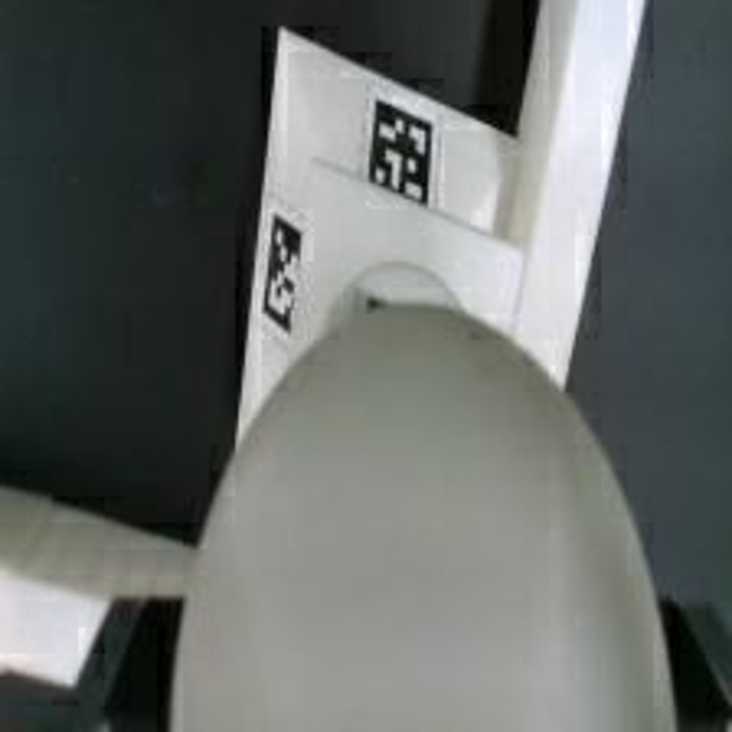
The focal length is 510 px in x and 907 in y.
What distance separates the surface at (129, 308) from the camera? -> 7.4 in.
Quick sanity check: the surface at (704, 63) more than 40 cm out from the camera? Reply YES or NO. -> NO
